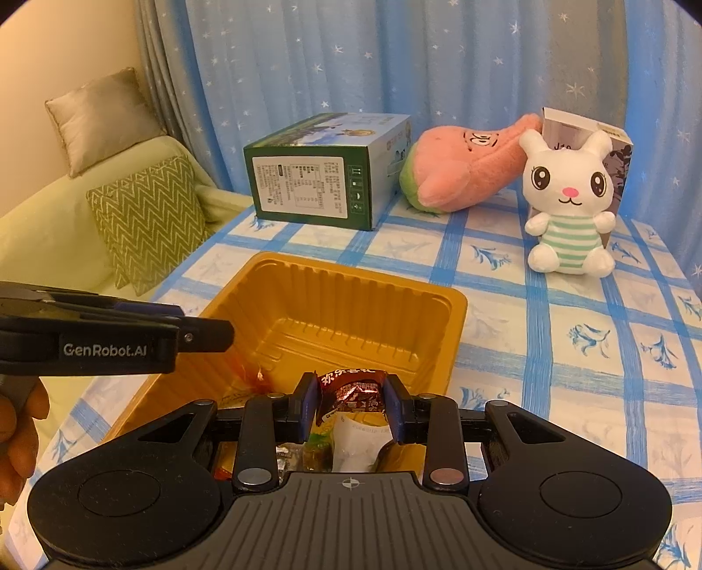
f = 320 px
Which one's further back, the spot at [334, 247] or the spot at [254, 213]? the spot at [254, 213]
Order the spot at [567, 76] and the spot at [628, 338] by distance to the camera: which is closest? the spot at [628, 338]
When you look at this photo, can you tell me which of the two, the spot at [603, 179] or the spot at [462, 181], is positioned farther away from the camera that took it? the spot at [462, 181]
